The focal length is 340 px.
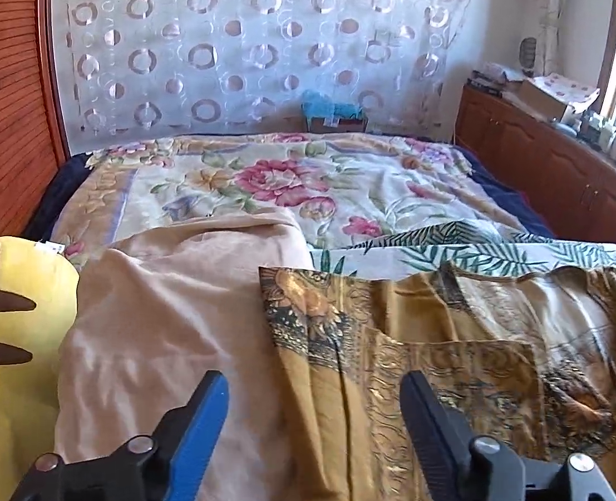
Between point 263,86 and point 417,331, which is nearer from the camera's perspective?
point 417,331

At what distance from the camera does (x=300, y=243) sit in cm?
23.5

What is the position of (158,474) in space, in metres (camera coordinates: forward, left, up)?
(0.061, 0.035, -0.050)

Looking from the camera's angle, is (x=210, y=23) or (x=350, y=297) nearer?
(x=350, y=297)

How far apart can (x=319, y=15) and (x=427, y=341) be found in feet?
5.886

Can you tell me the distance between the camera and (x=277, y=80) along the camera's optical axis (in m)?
1.645

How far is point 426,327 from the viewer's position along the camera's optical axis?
0.714 ft

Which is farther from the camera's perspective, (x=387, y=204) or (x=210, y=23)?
(x=210, y=23)

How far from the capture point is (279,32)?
149.3 centimetres

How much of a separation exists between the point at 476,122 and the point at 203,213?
1807 mm

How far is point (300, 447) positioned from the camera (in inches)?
4.78

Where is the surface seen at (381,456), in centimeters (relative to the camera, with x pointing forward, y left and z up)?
(13.6, -3.4, -9.4)

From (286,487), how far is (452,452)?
8.0 centimetres

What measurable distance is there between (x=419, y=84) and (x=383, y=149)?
97.9 cm

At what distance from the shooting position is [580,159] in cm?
116.3

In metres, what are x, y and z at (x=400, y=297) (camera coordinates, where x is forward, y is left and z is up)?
(0.237, -0.066, -0.032)

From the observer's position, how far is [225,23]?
139.3 cm

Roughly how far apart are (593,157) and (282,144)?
1.329m

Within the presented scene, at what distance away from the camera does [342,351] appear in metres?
0.172

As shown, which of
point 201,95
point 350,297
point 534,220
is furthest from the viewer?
point 201,95

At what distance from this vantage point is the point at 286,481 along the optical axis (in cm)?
11.5

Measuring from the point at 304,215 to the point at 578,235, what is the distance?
1.341 metres

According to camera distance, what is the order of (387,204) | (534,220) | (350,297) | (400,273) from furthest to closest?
(534,220) > (387,204) > (400,273) > (350,297)
